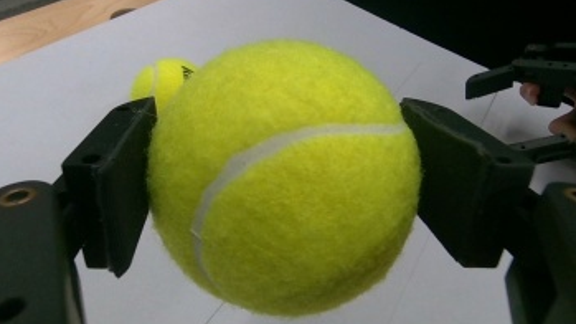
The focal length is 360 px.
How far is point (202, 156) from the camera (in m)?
0.079
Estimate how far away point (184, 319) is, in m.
0.216
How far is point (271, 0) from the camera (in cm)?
49.2
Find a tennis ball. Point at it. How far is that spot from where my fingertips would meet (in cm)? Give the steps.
Where the fingertips would meet: at (269, 138), depth ≈ 10.8 cm
Tennis ball: at (284, 166), depth ≈ 7.3 cm
Forward = object depth − fingertip depth = 7.3 − 10.8 = -3.5 cm
Right of the fingertips ≈ 0.1 cm
Down from the fingertips ≈ 0.7 cm
Distance = √(forward² + right² + down²) = √((-3.5)² + 0.1² + 0.7²) = 3.6 cm
